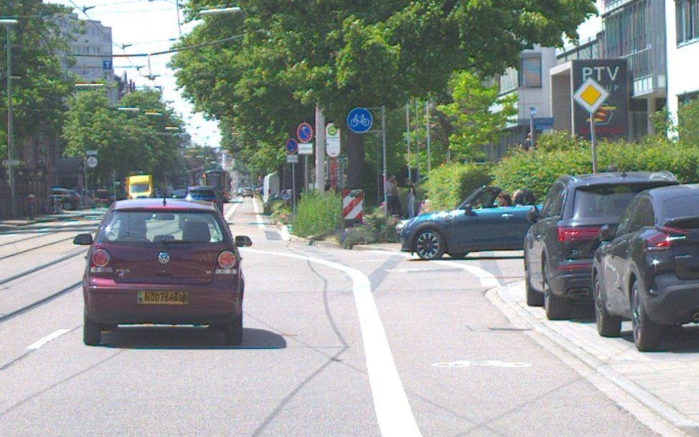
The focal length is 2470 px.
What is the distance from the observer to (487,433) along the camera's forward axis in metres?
15.8

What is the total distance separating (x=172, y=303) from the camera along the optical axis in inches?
939

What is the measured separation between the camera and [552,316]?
2973cm

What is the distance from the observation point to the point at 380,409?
17741 millimetres

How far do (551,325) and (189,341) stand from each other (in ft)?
17.5

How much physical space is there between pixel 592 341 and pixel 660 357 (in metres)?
2.72

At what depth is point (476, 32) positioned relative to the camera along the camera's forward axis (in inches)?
2384

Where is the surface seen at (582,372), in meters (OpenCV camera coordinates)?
(2.00, 1.31, 21.18)

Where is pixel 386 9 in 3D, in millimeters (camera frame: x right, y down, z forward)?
(1057, -5867, 69912)

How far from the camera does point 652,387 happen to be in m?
19.2

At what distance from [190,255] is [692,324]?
486 cm

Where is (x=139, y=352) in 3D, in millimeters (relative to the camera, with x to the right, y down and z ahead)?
(-2006, 1273, 23655)

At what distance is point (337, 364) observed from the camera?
72.6 ft

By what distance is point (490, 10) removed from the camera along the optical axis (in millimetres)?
59570

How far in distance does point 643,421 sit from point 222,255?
796 cm

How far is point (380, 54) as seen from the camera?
58.9 meters
